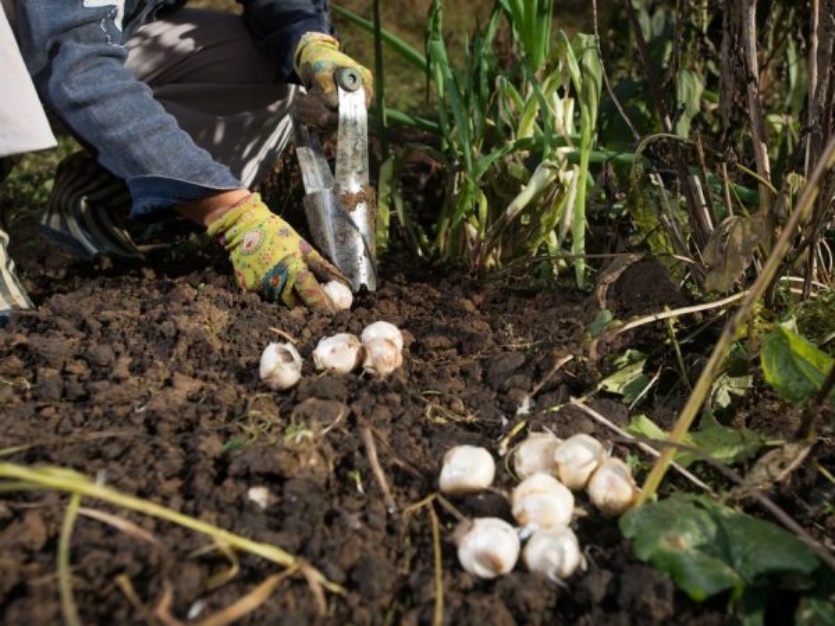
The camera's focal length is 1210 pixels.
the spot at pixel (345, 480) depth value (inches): 33.9
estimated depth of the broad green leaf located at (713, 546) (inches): 31.3
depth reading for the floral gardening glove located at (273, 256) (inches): 43.8
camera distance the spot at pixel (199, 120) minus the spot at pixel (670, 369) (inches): 16.8
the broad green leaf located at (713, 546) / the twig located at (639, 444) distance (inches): 4.5
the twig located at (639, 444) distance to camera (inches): 35.1
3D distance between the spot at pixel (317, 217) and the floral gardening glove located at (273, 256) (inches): 3.0
